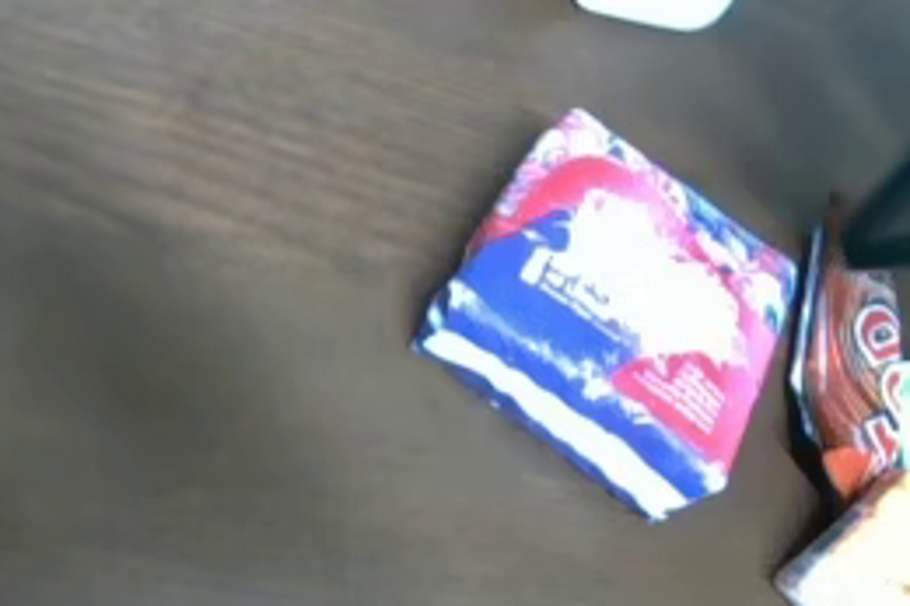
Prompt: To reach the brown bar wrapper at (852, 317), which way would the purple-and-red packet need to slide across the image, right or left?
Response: Right.

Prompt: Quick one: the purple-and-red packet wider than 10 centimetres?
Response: Yes.

